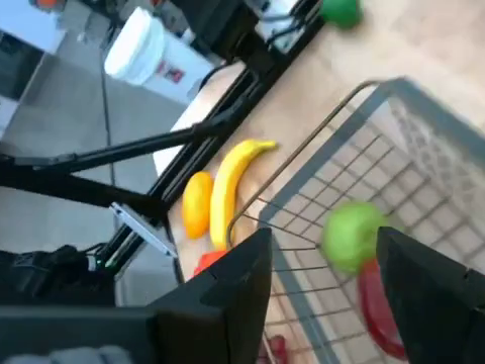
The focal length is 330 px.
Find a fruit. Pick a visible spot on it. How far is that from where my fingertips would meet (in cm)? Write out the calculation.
Where the fingertips would meet: at (323, 239), depth ≈ 10.9 cm
Fruit: at (252, 147), depth ≈ 51.9 cm
Forward = object depth - fingertip depth = 51.9 - 10.9 = 41.0 cm
Right of the fingertips ≈ -7.4 cm
Down from the fingertips ≈ -7.7 cm
Total distance = sqrt(forward^2 + right^2 + down^2) = sqrt(41.0^2 + (-7.4)^2 + (-7.7)^2) = 42.4 cm
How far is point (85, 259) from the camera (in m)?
0.709
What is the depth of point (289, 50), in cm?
53.2
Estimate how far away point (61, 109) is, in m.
4.615
